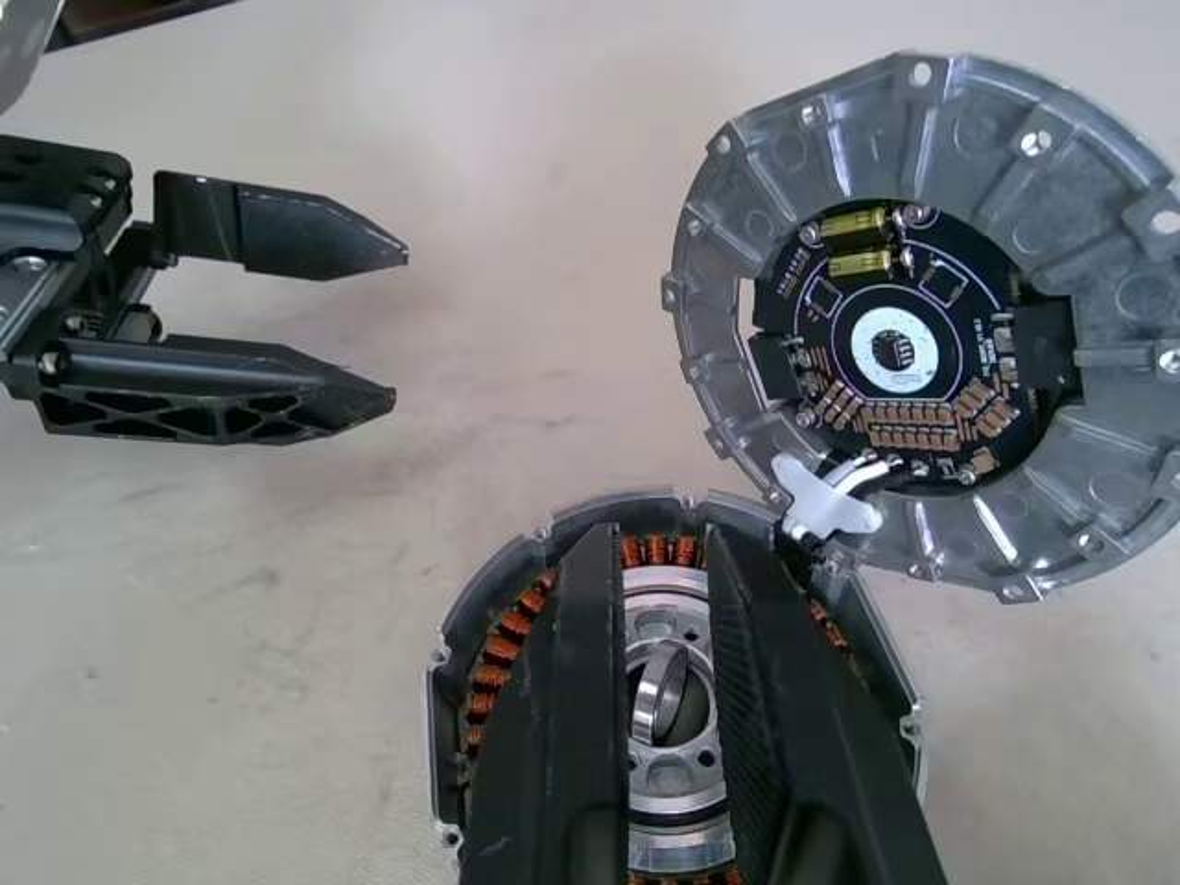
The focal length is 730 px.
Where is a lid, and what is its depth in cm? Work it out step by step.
Pixel: (924, 275)
Edges: (920, 54), (920, 578)
Size in pixels = 578 - 54 = 524 px
True size ≈ 8.2 cm
Distance from the camera = focal length * true size / size in pixels = 730 * 8.2 / 524 = 11.4 cm
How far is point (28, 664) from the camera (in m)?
0.188
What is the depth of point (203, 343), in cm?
16.8
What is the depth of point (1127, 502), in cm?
9.7
